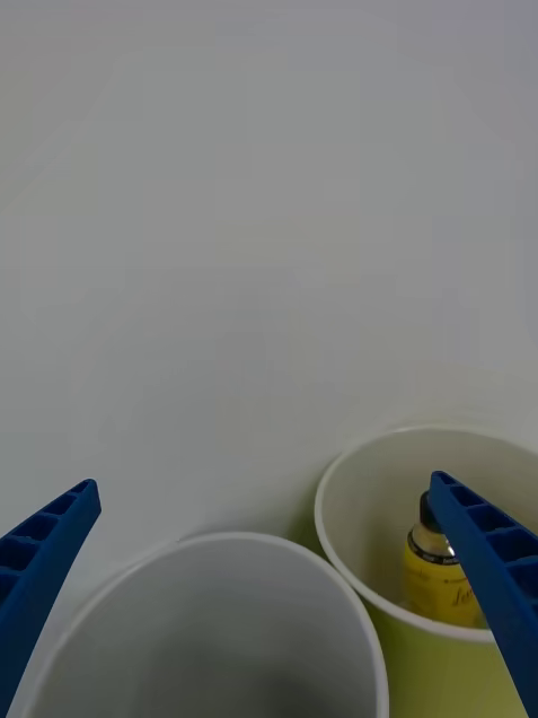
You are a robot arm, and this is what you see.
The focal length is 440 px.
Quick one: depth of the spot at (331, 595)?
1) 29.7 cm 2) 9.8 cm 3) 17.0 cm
1)
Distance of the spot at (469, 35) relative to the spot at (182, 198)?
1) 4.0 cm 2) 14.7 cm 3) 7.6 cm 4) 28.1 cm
4)
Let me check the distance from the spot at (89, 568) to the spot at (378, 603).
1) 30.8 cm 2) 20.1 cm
2)
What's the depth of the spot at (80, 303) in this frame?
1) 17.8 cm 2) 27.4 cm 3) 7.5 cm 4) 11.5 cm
2)
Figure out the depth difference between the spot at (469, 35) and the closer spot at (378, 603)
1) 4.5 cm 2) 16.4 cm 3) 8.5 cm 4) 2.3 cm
3)
